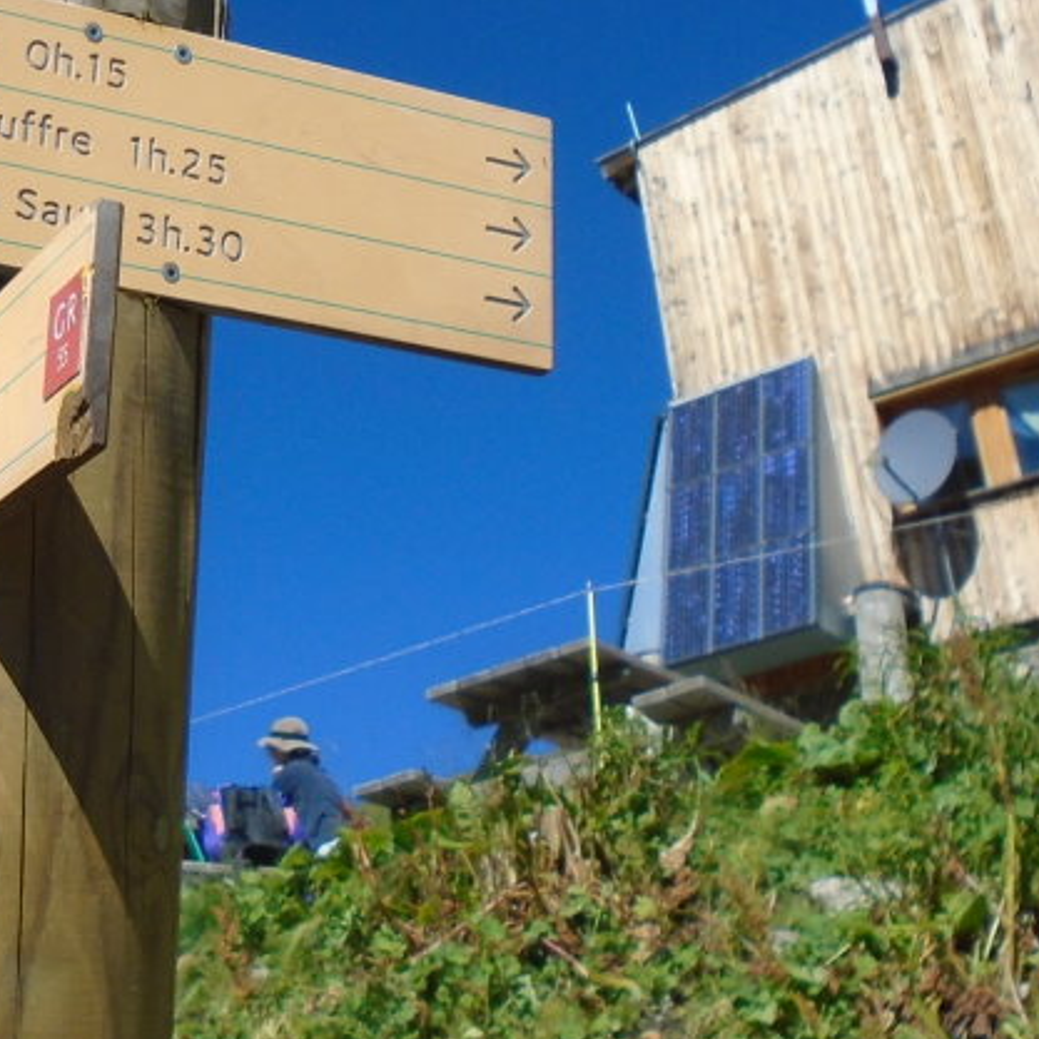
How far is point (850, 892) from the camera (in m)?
5.391
